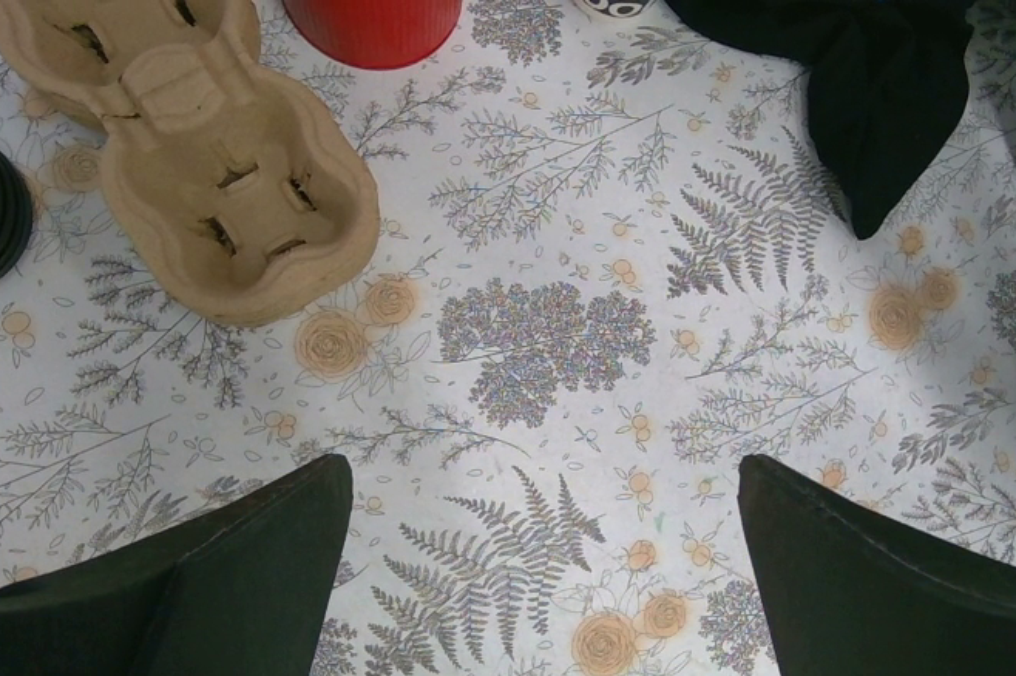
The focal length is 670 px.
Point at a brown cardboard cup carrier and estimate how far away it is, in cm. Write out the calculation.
Pixel: (195, 155)
Opposite edges: (99, 181), (265, 66)
Apparent span = √((265 - 99)² + (181 - 66)²) = 202 px
True span ≈ 8.9 cm
Depth = focal length · true span / apparent span = 670 · 8.9 / 202 = 29.5 cm
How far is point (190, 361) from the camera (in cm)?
35.9
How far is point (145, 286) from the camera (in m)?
0.356
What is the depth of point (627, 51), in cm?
42.3
